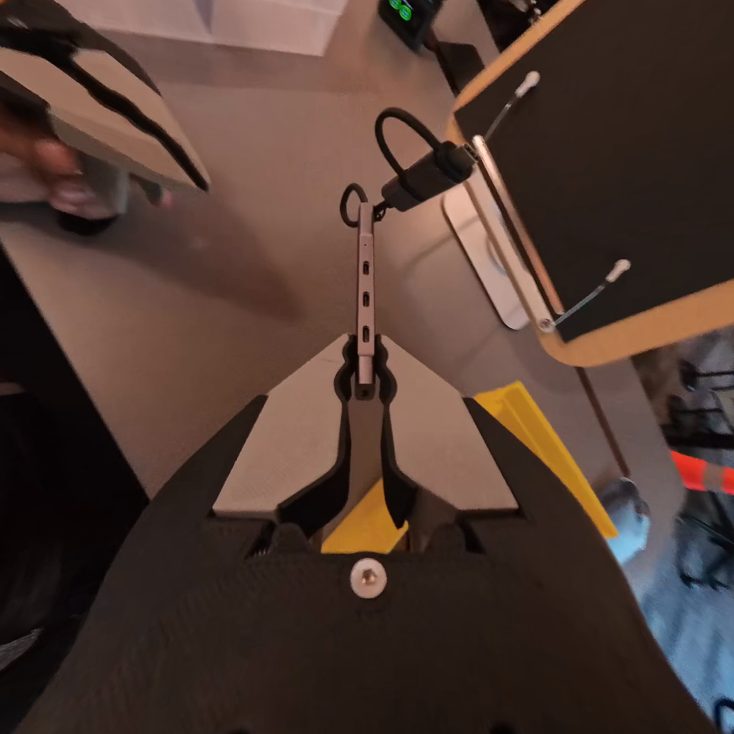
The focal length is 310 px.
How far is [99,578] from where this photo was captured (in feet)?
1.139

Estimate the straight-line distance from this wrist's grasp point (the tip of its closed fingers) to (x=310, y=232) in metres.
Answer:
0.239

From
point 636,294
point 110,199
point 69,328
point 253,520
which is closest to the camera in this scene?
point 253,520

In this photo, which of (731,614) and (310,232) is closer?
(310,232)

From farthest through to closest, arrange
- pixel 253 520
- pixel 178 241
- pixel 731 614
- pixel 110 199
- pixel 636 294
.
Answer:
pixel 731 614 > pixel 636 294 > pixel 178 241 > pixel 110 199 > pixel 253 520

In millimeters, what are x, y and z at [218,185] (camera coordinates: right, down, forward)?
(-146, -179, 303)

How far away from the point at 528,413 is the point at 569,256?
0.178m

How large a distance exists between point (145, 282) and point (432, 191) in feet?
0.837

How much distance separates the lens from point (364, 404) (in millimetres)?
337

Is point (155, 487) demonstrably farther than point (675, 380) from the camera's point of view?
No

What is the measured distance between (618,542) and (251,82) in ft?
2.607

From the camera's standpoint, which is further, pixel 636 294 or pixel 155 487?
pixel 636 294

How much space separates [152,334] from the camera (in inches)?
10.23

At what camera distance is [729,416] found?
0.651 meters

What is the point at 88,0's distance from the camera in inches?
10.04

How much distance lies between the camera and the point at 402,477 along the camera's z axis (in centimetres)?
7.0

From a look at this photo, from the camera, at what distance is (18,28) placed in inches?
6.05

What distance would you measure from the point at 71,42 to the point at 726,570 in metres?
3.692

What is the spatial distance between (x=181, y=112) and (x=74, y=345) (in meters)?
0.241

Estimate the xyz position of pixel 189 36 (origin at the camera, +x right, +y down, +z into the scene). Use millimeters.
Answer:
(-178, -331, 308)

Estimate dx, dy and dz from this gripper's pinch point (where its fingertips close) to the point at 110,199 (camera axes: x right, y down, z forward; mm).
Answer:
(-153, -86, 32)

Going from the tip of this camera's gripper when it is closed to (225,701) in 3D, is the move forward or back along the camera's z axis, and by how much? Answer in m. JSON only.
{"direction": "back", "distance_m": 0.114}

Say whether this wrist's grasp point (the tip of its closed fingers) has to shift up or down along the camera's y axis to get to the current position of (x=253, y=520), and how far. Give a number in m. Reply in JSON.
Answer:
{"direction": "down", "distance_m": 0.045}

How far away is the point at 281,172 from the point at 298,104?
0.314 feet

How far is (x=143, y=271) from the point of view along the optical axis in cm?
26.4

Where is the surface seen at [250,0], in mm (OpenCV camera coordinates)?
(-111, -350, 295)

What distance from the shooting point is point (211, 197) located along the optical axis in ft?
0.980
